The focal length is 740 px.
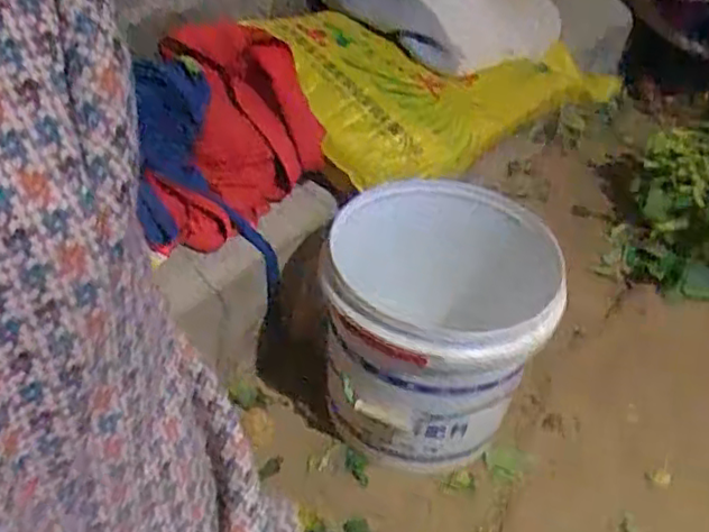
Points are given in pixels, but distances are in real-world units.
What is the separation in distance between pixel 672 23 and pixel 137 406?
135.9 cm

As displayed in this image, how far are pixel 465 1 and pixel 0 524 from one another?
945 mm

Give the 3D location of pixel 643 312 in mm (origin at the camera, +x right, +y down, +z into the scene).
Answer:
(423, 68, 1085)

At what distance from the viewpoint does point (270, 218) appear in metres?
0.889

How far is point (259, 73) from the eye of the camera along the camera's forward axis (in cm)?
89.1

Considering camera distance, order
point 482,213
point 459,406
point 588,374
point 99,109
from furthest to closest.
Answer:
1. point 588,374
2. point 482,213
3. point 459,406
4. point 99,109

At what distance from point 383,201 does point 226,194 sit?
18.8 cm

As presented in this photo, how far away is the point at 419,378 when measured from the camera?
29.15 inches

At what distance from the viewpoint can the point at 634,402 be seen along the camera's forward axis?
0.945 metres

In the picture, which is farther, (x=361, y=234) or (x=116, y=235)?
(x=361, y=234)

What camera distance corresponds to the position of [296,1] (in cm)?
102.7

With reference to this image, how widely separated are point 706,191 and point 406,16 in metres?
0.591

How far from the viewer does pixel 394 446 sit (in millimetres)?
831

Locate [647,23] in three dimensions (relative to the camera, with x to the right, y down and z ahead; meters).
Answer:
(0.550, -0.455, 1.388)

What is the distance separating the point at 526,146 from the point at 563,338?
1.405 ft

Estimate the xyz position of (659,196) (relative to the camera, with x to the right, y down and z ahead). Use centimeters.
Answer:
(52.0, -11.8, 126.4)

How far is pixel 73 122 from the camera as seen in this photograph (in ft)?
0.625

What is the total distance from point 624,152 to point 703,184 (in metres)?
0.149

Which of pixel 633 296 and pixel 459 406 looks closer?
pixel 459 406

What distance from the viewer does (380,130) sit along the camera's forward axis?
88.9 centimetres

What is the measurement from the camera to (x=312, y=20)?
39.19 inches

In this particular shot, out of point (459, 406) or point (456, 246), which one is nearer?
point (459, 406)

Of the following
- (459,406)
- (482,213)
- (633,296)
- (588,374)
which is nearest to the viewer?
(459,406)
